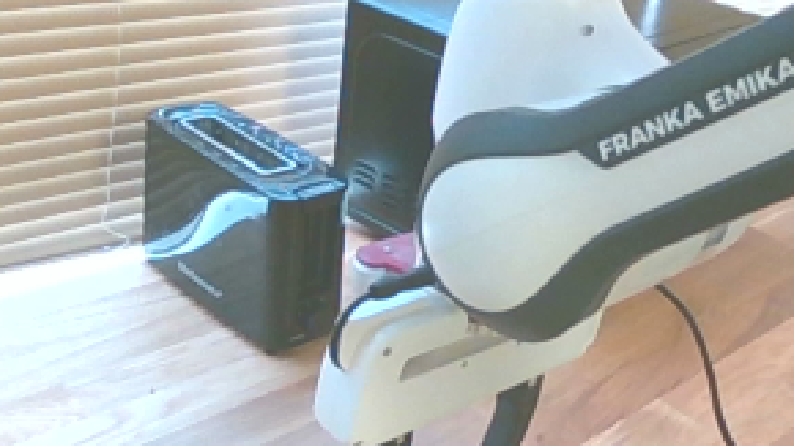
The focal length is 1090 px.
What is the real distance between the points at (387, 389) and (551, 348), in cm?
13.4
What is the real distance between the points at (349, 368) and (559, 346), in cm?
16.2
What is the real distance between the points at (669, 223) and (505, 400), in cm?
32.1
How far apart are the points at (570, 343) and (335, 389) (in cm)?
17.3
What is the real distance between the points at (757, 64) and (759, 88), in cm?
0.9
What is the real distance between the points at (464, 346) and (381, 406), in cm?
6.1
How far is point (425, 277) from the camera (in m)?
0.584
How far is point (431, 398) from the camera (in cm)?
60.9
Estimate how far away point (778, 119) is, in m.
0.374
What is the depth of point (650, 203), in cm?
40.5
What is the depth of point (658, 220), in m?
0.404
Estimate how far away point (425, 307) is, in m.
0.586
